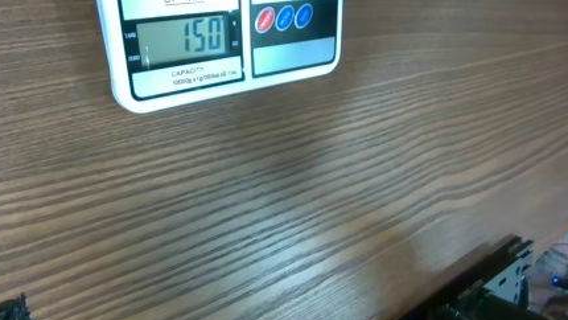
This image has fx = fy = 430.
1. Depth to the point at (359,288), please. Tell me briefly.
Roughly 37.3 cm.
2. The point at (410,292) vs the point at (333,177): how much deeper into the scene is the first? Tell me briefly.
About 9.9 cm.
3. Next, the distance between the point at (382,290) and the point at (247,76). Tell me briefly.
roughly 25.0 cm
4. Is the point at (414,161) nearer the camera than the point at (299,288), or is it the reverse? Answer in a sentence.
The point at (299,288) is the nearer one.
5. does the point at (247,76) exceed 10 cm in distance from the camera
Yes
